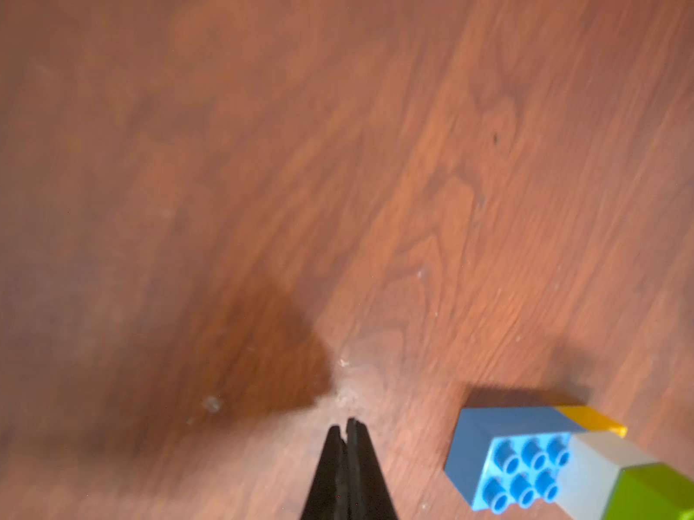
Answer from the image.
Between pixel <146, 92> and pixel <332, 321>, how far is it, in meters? That's roughly 0.079 meters.
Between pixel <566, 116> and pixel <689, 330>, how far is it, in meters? That's roughly 0.177 meters.
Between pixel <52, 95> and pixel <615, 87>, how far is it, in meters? That's roughly 0.194 meters.
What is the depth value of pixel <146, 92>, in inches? Maybe 2.9 inches.
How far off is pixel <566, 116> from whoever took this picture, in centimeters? 11.9 centimeters from the camera.
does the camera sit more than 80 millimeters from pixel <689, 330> Yes
